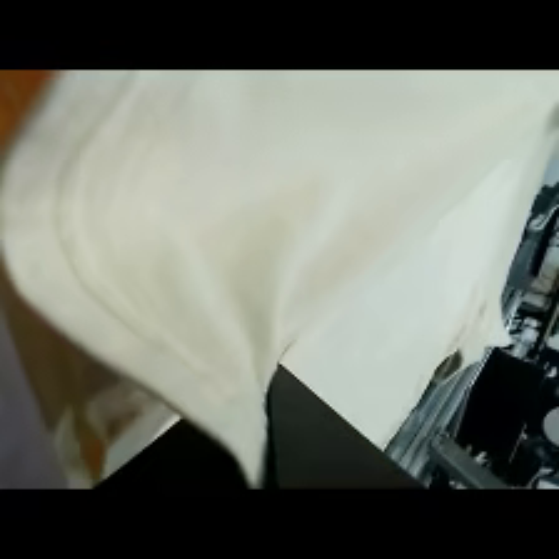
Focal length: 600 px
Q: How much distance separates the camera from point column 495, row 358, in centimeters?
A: Looks like 77.4 cm.
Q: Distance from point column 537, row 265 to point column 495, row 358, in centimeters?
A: Straight line: 39.5 cm.
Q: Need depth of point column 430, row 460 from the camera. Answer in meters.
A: Depth: 0.649 m.
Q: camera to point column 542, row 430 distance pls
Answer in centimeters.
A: I'd say 73.7 cm.
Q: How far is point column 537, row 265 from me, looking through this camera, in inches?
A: Somewhere near 42.8 in.
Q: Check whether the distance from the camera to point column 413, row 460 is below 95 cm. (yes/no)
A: yes
